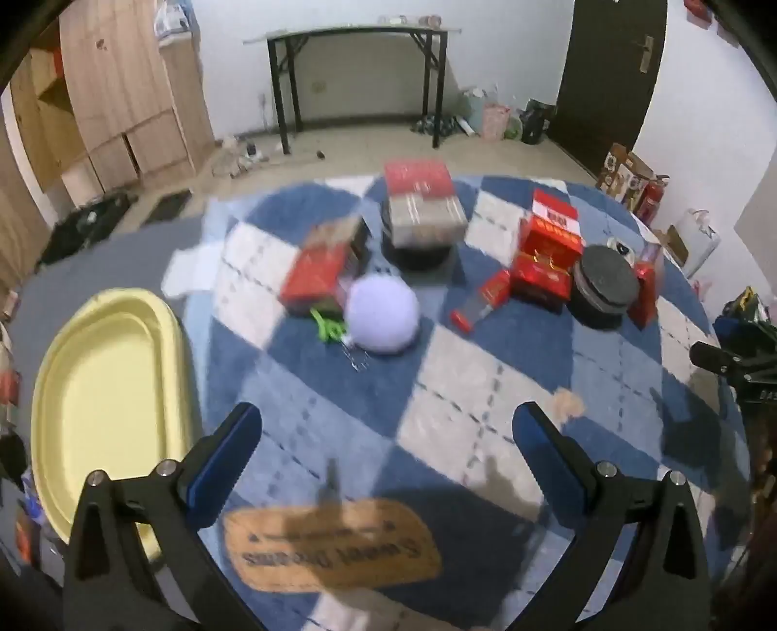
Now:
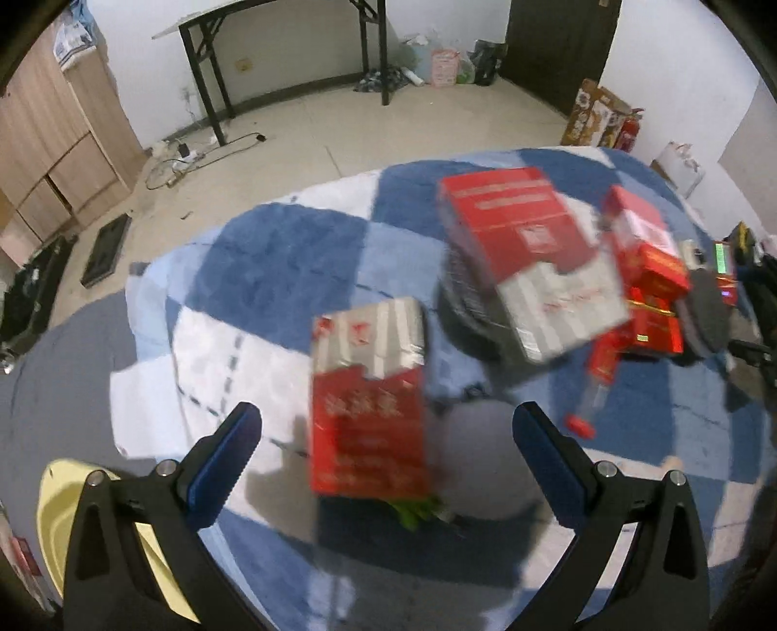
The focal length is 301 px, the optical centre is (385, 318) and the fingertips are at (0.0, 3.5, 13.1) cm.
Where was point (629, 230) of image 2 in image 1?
[532, 211]
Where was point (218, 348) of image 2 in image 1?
[254, 242]
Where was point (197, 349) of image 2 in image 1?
[241, 241]
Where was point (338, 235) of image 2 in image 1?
[342, 201]
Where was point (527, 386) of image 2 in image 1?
[430, 289]
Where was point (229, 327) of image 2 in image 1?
[264, 233]
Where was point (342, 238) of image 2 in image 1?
[343, 203]
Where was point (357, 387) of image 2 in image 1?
[320, 251]
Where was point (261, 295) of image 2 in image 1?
[288, 221]
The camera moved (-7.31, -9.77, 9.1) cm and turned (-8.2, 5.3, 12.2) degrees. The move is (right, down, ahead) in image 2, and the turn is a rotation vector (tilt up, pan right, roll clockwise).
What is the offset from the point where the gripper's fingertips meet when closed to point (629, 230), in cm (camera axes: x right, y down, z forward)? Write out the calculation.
In image 1: (532, 211)
Lens distortion: too large to triangulate
Depth by eye ≈ 13.7 cm
Right of the camera ≈ 15.5 cm
Down from the camera ≈ -5.6 cm
From the fingertips = (right, down, depth) − fingertips = (15.5, -5.6, 13.7) − (0.0, 3.5, 13.1) = (15.5, -9.1, 0.6) cm
If I closed now, would that point be between the fingertips? no
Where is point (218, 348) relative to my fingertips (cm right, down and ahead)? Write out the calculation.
In image 1: (254, 242)
Lens distortion: too large to triangulate
Depth by eye ≈ 15.3 cm
Right of the camera ≈ -9.6 cm
Down from the camera ≈ 1.7 cm
From the fingertips = (right, down, depth) − fingertips = (-9.6, 1.7, 15.3) − (0.0, 3.5, 13.1) = (-9.6, -1.8, 2.2) cm
If I closed now, would that point be between the fingertips? no
